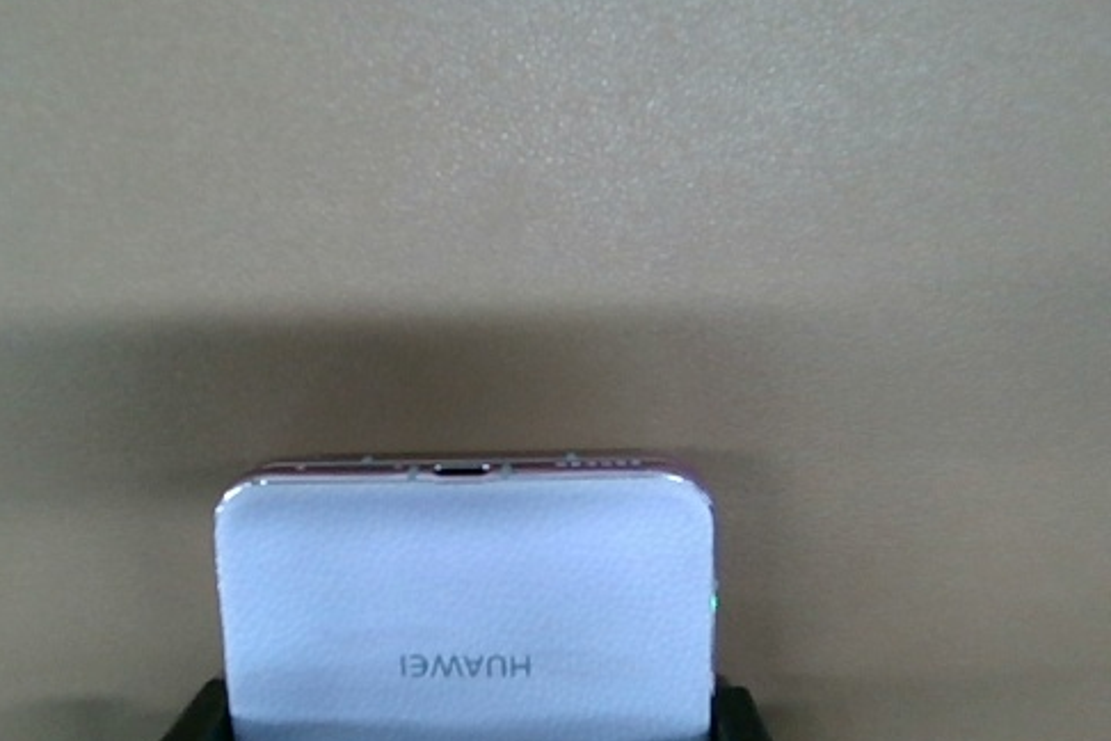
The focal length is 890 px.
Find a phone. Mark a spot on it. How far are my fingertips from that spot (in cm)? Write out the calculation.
Where the fingertips would meet: at (477, 715), depth ≈ 16.4 cm
Phone: at (472, 639), depth ≈ 12.8 cm
Ahead = object depth − fingertip depth = 12.8 − 16.4 = -3.6 cm
Right of the fingertips ≈ 0.2 cm
Down from the fingertips ≈ -2.5 cm
Straight-line distance = √(ahead² + right² + down²) = √((-3.6)² + 0.2² + (-2.5)²) = 4.4 cm
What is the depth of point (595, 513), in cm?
12.5
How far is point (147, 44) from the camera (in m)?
0.13
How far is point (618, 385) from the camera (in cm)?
14.1
